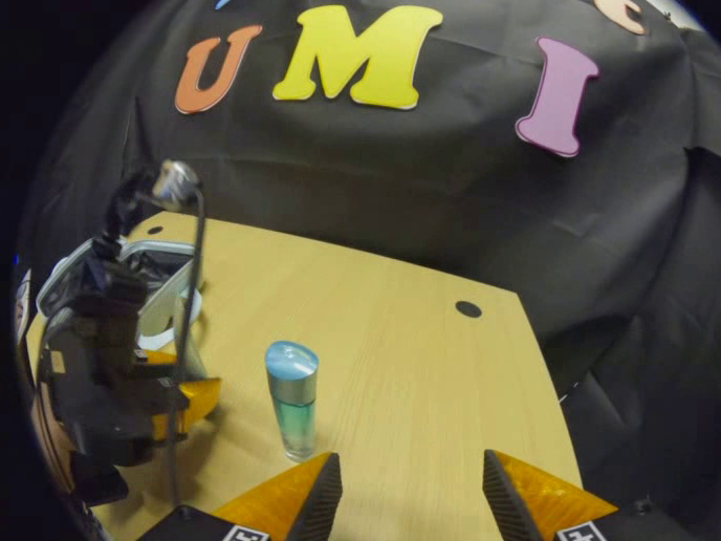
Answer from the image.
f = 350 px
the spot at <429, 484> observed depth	289 mm
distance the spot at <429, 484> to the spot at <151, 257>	601 mm
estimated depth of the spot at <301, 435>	274 mm
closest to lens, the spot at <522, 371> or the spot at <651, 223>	The spot at <522, 371>
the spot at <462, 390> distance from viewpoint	435 mm
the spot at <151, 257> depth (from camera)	551 mm
